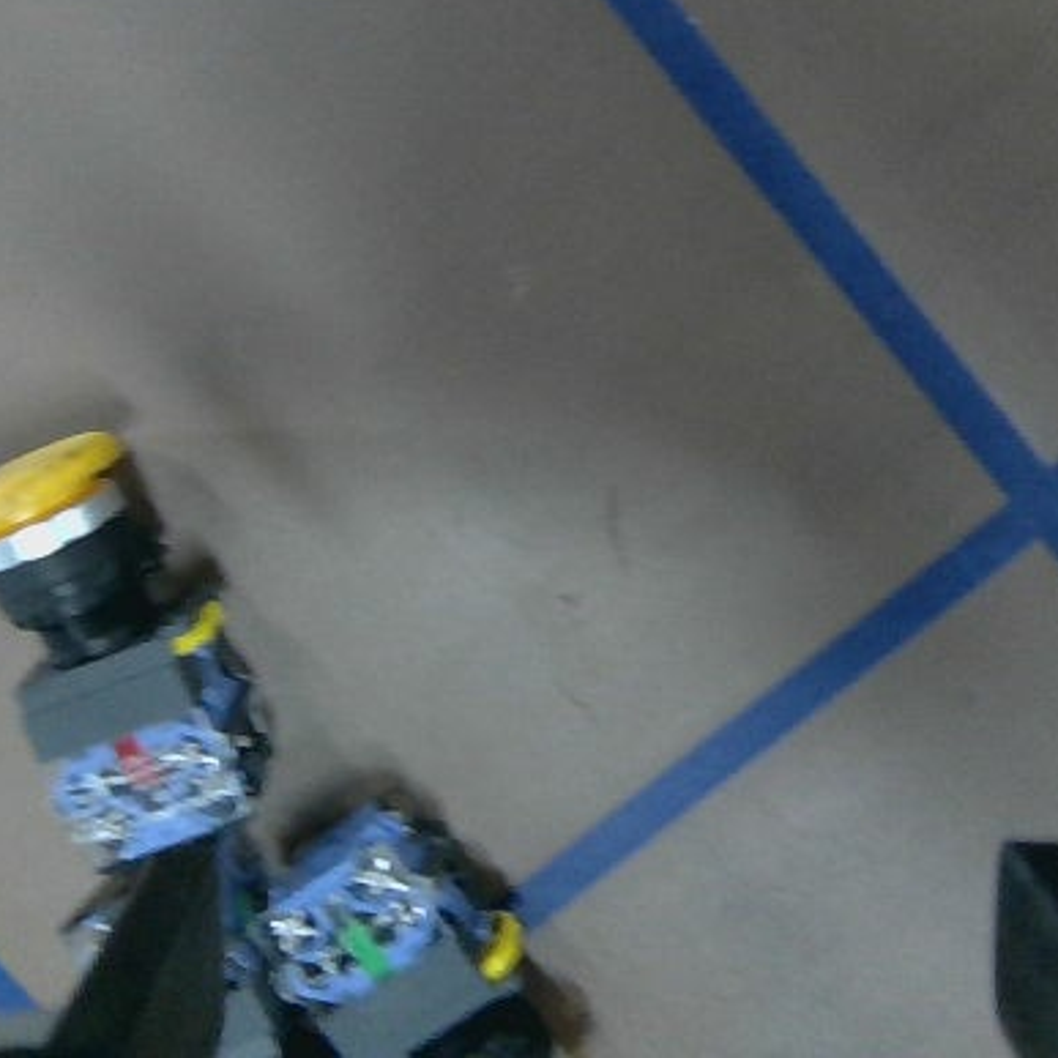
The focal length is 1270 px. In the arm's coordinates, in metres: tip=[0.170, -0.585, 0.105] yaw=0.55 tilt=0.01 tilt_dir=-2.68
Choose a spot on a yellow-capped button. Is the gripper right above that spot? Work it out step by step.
Yellow-capped button: pixel (61, 471)
Spot straight below the gripper: (585, 621)
Error right in the picture ≈ -0.101 m
Error up in the picture ≈ 0.038 m
Picture right, in the arm's axes = (cos(yaw), sin(yaw)) = (cos(0.55), sin(0.55)) = (0.853, 0.523)
Picture up, in the arm's axes = (-sin(yaw), cos(yaw)) = (-0.523, 0.853)
Move = error right × picture right + error up × picture up = -0.101 × (0.853, 0.523) + 0.038 × (-0.523, 0.853) = (-0.106, -0.020) m
Target = tip + move = (0.170, -0.585) + (-0.106, -0.020) = (0.064, -0.605) m
Distance to move = √((-0.106)² + (-0.020)²) = 0.108 m
Lined up (within 0.02 m)? 0.108 ≥ 0.02, so no
